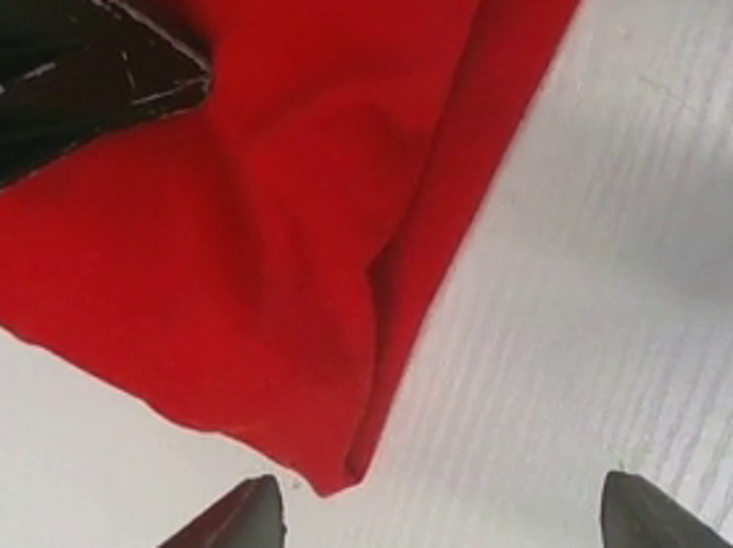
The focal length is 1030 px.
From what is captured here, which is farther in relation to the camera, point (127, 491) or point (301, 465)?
point (127, 491)

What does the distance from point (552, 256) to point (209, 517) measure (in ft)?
0.41

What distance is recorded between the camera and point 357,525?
266 millimetres

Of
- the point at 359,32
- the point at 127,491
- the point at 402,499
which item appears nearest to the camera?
the point at 359,32

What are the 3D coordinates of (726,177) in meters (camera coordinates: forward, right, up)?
(0.213, 0.075, 0.020)

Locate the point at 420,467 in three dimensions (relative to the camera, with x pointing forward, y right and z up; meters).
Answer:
(0.255, 0.014, -0.049)

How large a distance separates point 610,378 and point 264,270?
0.09 meters

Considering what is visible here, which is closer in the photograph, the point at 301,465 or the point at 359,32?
the point at 359,32

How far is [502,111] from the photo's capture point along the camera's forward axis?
22.9 cm

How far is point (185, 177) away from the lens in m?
0.26

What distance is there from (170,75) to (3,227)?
0.07 m

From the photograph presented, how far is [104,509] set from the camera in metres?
0.30

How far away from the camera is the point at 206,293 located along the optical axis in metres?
0.26

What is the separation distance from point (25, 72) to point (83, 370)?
0.10 metres

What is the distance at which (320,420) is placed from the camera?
258 millimetres

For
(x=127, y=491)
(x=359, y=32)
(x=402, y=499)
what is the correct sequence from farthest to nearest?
1. (x=127, y=491)
2. (x=402, y=499)
3. (x=359, y=32)

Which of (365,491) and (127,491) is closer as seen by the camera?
(365,491)

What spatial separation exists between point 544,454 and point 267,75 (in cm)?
10.9

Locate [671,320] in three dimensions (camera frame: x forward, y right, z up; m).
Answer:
(0.222, 0.067, -0.010)

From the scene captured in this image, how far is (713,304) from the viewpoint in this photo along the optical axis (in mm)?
217

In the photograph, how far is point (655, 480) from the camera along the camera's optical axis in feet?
0.75

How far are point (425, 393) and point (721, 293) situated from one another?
7.5 cm

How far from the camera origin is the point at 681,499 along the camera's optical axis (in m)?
0.23
